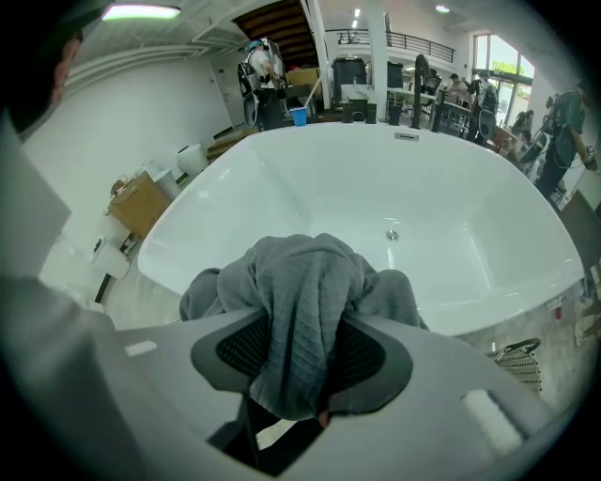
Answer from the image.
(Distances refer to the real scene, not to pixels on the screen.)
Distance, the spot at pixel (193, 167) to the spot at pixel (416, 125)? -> 119.2 inches
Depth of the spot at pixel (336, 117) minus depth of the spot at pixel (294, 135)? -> 55.9 inches
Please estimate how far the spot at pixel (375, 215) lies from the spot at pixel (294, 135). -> 21.7 inches
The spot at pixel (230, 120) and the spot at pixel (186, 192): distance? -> 168.2 inches
